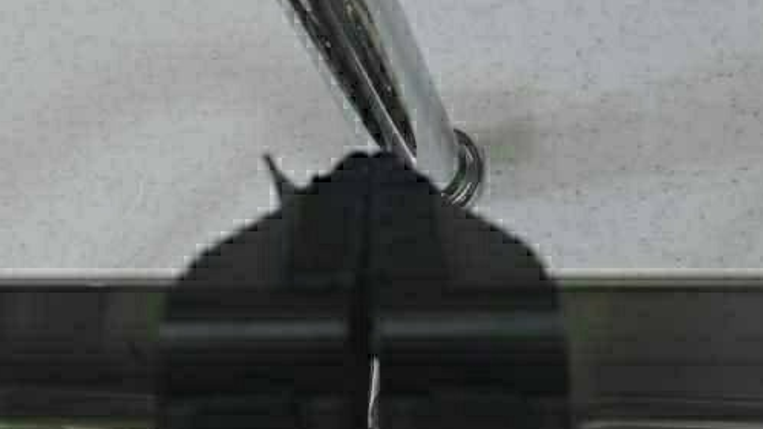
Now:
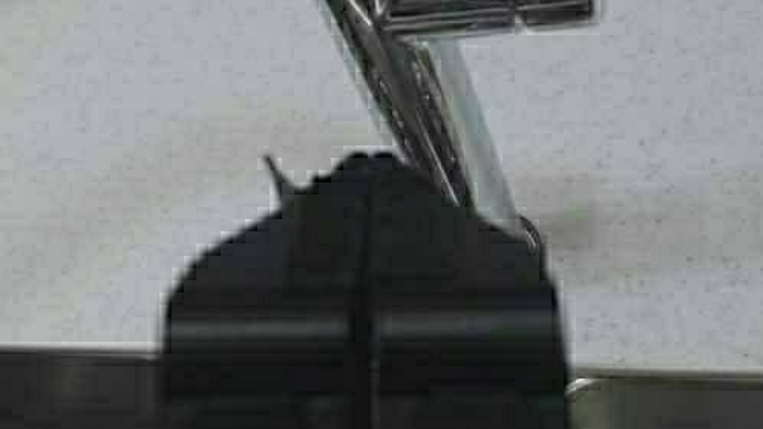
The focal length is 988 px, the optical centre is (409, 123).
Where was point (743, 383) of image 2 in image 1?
[677, 286]
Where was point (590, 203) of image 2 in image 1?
[528, 114]
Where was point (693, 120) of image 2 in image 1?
[630, 28]
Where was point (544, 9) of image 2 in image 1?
out of view
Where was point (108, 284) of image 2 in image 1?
[49, 211]
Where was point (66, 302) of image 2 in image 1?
[8, 231]
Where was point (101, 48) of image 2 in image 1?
out of view
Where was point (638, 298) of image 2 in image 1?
[574, 206]
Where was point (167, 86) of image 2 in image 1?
[105, 12]
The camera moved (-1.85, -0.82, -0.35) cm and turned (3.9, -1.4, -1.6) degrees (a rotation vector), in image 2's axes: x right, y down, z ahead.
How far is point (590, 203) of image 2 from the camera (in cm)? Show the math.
In image 1: (528, 114)
Lens distortion: small
With the camera's turn undone = (528, 114) rotated by (-3.9, 1.4, 1.6) degrees = (552, 185)
Parallax in x = 552 - 590 = -38 px
Pixels from centre = 552 - 409 = 143 px
Depth = (focal length * move right - pixels from centre * move ahead) / parallax = (988 * (-1.85) - 143 * (-0.35)) / (-38) = (-1827.8 - (-50.05)) / (-38) = -1777.75 / (-38) = 46.8 cm
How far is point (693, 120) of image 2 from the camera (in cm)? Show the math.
In image 1: (630, 28)
Lens distortion: small
With the camera's turn undone = (630, 28) rotated by (-3.9, 1.4, 1.6) degrees = (656, 102)
Parallax in x = 656 - 693 = -37 px
Pixels from centre = 656 - 409 = 247 px
Depth = (focal length * move right - pixels from centre * move ahead) / parallax = (988 * (-1.85) - 247 * (-0.35)) / (-37) = (-1827.8 - (-86.45)) / (-37) = -1741.35 / (-37) = 47.1 cm
